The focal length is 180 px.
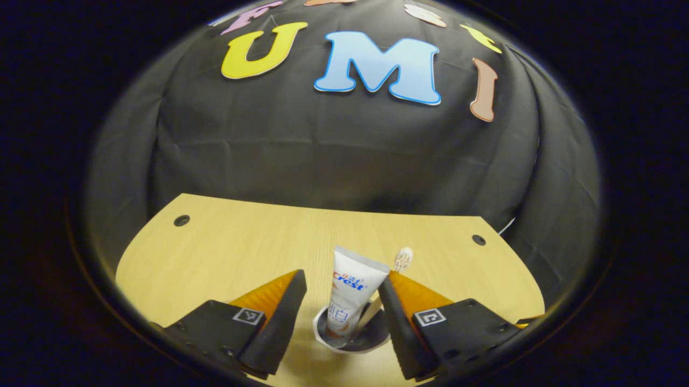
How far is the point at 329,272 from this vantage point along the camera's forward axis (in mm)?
317

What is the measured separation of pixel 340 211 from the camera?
1.738 ft

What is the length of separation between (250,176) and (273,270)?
430 millimetres

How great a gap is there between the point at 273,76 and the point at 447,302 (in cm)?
72.9

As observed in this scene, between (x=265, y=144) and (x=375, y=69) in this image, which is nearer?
(x=375, y=69)

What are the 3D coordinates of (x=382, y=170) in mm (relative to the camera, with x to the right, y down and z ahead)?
(129, -97, 563)

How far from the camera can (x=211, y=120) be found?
464 millimetres

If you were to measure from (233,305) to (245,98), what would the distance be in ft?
2.228

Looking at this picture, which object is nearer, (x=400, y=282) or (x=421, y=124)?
(x=400, y=282)

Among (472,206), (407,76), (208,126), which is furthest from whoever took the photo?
(472,206)

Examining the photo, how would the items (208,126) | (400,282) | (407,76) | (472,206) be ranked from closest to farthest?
(400,282)
(407,76)
(208,126)
(472,206)

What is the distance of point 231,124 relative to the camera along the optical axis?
1.590 feet

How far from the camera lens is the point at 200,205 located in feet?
1.368

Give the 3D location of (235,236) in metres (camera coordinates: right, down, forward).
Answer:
(-0.273, 0.116, 0.351)

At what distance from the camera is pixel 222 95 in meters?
0.425

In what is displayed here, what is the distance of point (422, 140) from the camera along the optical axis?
509 mm

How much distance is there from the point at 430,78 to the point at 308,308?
0.783m

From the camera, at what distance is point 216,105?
44.1 centimetres

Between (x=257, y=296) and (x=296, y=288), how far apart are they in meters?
0.036

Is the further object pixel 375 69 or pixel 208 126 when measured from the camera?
pixel 208 126

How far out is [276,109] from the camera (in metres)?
0.475

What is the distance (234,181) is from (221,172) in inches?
3.09

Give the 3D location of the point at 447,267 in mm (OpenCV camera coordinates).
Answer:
(254, 204, 330)
